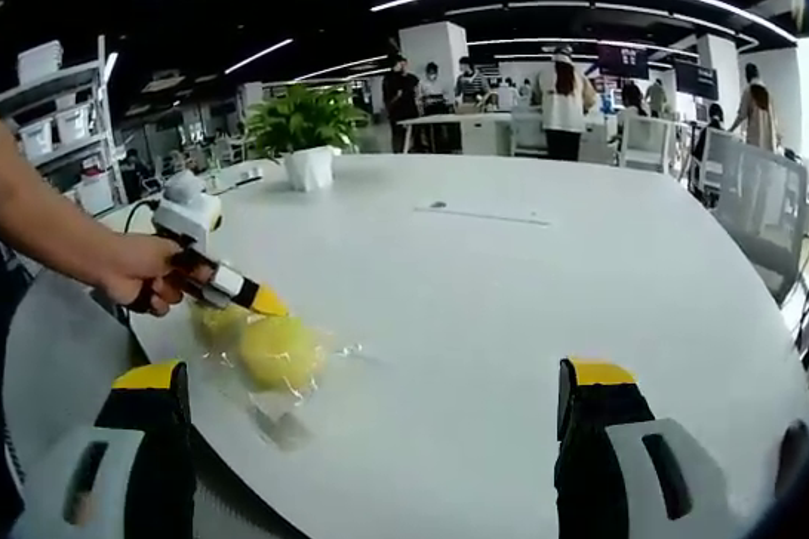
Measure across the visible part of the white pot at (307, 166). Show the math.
True span: about 13.7 cm
Edge pixels: (288, 174), (331, 165)
Span in the image = sqrt((331 - 288)^2 + (174 - 165)^2) = 44 px
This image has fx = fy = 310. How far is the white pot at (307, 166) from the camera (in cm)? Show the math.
Depth = focal length * true span / span in the image = 310 * 13.7 / 44 = 96.5 cm
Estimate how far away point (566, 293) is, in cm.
32.5
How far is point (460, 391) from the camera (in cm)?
23.6
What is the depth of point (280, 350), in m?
0.259
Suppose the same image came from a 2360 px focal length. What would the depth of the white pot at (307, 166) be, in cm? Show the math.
Depth = focal length * true span / span in the image = 2360 * 13.7 / 44 = 734.8 cm
